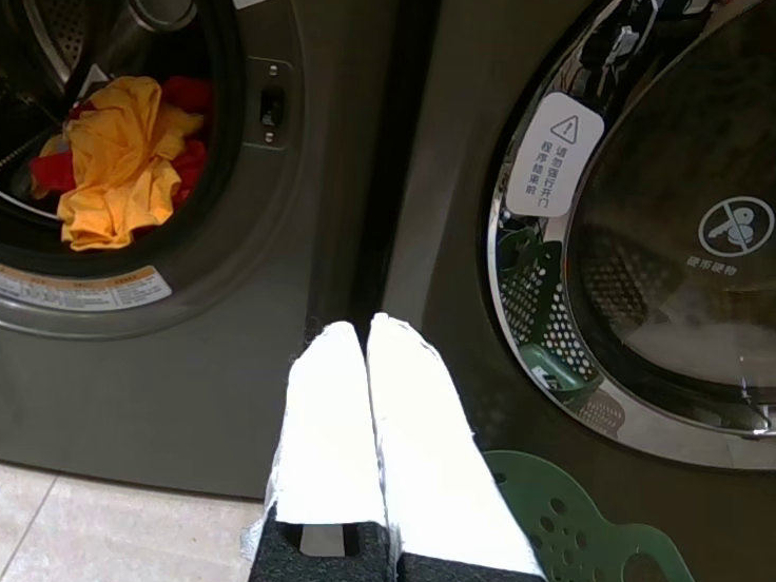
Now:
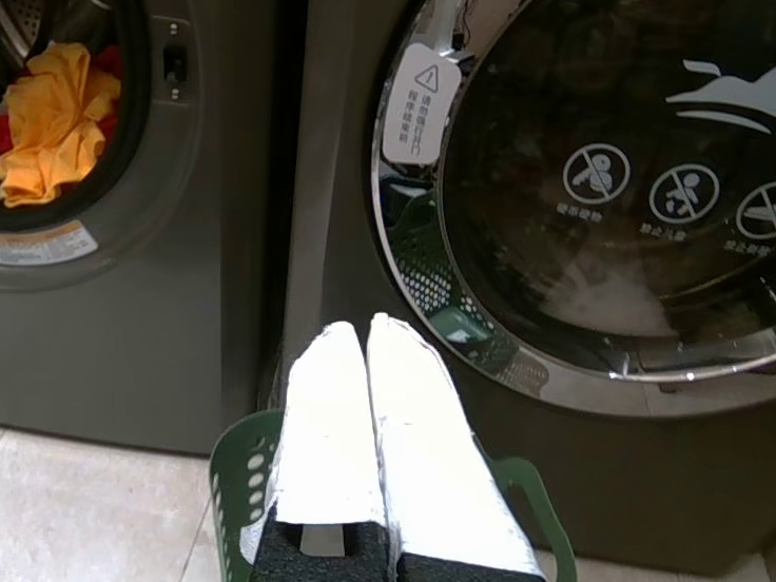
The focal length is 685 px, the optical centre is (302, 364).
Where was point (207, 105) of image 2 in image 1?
[309, 152]
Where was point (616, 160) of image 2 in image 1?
[760, 213]
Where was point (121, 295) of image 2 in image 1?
[196, 343]
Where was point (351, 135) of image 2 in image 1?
[469, 185]
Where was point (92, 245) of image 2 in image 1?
[165, 290]
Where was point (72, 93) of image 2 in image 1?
[140, 129]
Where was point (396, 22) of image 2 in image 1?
[536, 71]
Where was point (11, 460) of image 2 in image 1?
[66, 508]
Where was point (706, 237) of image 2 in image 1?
out of view
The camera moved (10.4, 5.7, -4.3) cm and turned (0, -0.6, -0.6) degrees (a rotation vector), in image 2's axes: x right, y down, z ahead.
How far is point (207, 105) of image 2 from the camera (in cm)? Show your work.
Same point in image 1: (309, 152)
Lens distortion: small
Without the rotation = (309, 152) rotated by (0, 0.6, 0.6) degrees = (318, 152)
Shift in x = 318 − 207 = 111 px
Pixels from centre = 318 − 302 = 16 px
Depth = (focal length × move right − pixels from centre × move ahead) / shift = (685 × 10.4 − 16 × (-4.3)) / 111 = (7124 − (-68.8)) / 111 = 7192.8 / 111 = 64.8 cm
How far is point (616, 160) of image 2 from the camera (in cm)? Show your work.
Same point in image 1: (760, 213)
Lens distortion: too large to triangulate
Depth ≈ 57.1 cm
